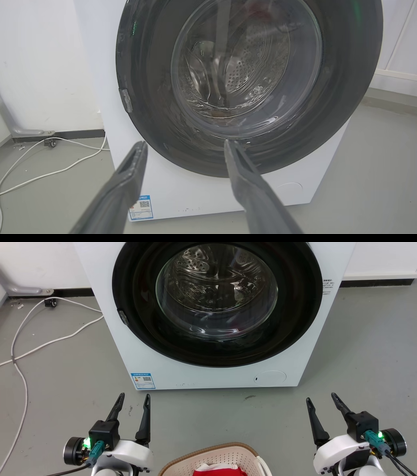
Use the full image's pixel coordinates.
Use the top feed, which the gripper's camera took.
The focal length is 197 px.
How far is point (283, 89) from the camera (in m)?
0.472
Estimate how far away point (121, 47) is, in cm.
34.1
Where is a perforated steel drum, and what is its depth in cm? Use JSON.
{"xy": [243, 71], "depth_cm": 47.1}
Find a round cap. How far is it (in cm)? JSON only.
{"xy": [289, 186], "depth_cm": 62.9}
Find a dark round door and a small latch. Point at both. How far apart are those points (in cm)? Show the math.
Dark round door: pixel (343, 96), depth ≈ 41.2 cm
Small latch: pixel (126, 101), depth ≈ 38.5 cm
Difference in the image plane ≈ 45.4 cm
Depth difference = 41.2 − 38.5 = 2.7 cm
Straight-line distance = √(difference in the image plane² + depth difference²) = √(45.4² + 2.7²) = 45.5 cm
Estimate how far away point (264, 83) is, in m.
0.487
